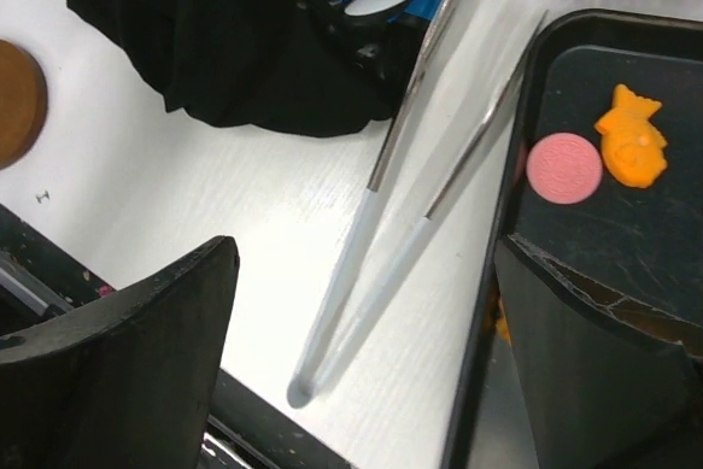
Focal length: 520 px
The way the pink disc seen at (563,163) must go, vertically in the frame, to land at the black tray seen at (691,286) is down.
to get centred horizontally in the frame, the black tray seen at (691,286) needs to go left.
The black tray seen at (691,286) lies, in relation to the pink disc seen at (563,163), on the right side of it in the image.
